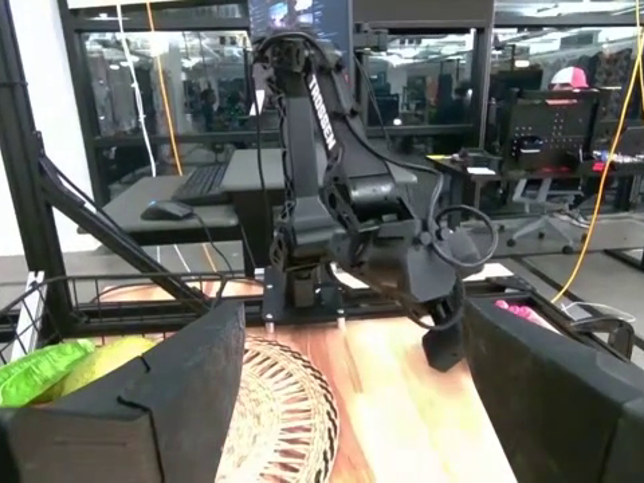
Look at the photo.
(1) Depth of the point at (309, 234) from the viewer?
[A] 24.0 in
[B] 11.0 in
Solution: A
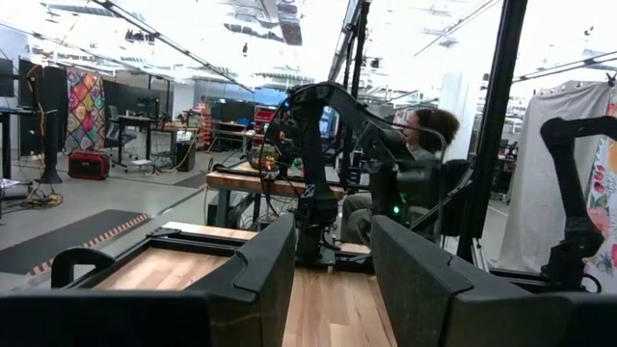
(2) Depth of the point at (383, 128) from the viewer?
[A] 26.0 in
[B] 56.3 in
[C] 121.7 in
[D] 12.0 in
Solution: A
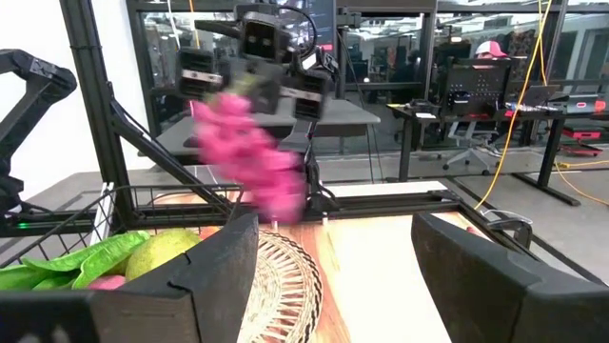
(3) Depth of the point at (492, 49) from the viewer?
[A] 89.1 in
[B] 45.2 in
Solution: A
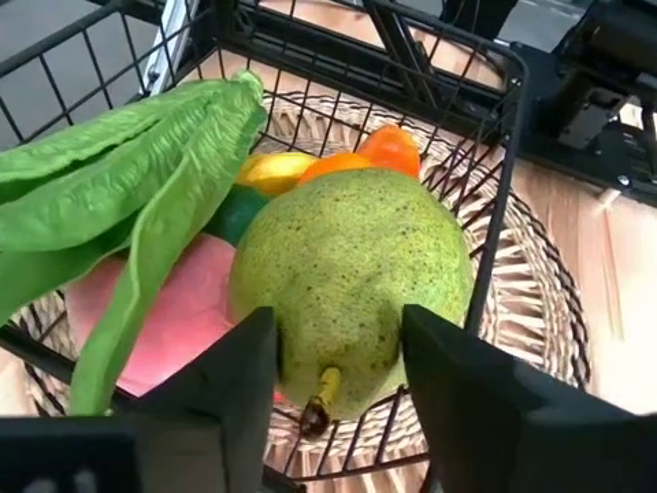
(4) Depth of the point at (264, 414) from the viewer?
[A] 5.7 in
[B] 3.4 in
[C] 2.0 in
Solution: B
